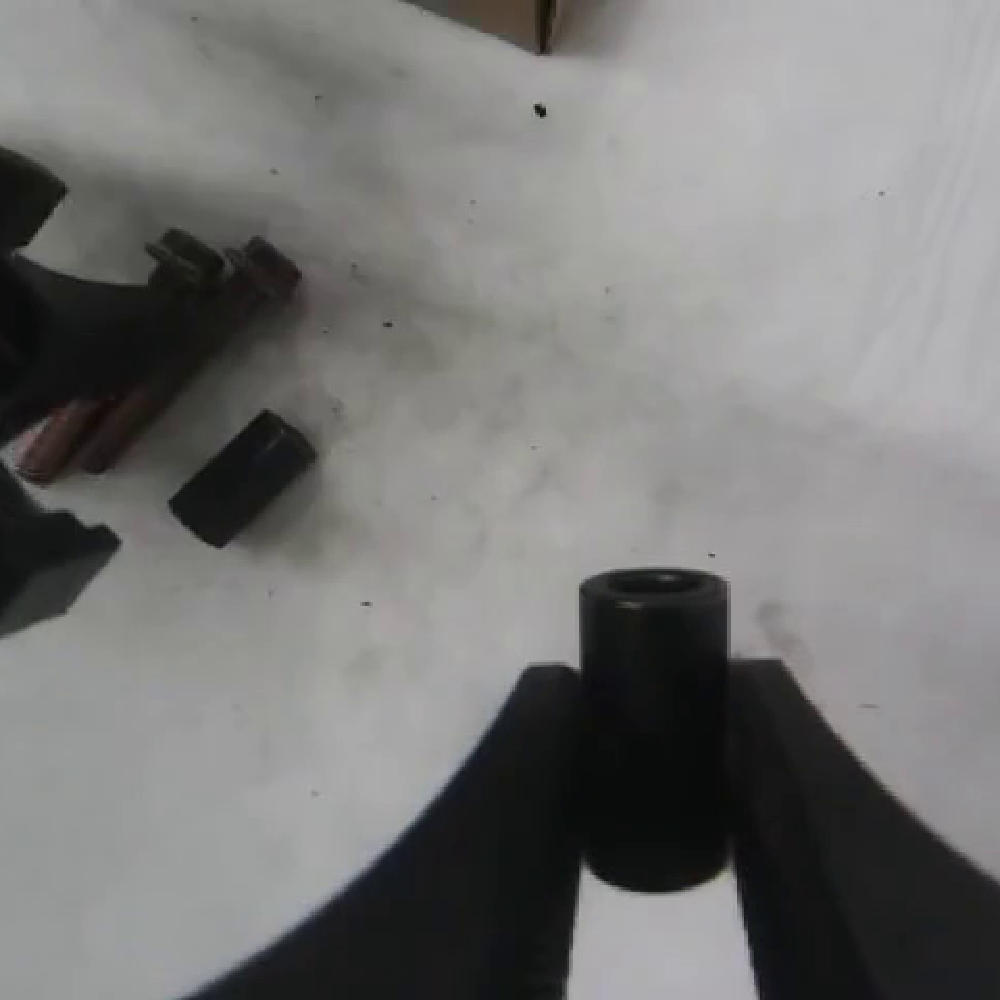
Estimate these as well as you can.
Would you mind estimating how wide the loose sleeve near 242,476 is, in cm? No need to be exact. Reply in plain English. The estimated width of the loose sleeve near 242,476 is 2 cm.
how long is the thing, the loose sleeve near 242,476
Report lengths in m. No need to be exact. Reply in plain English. The longest measurement of the loose sleeve near 242,476 is around 0.04 m.
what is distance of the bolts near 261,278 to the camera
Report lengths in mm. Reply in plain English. Looking through the camera, the bolts near 261,278 is about 263 mm away.
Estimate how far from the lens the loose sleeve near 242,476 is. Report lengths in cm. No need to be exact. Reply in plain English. Relative to the camera, the loose sleeve near 242,476 sits at a depth of 26 cm.
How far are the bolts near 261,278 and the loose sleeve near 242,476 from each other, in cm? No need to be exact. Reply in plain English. The direct distance between the bolts near 261,278 and the loose sleeve near 242,476 works out to 5 cm.
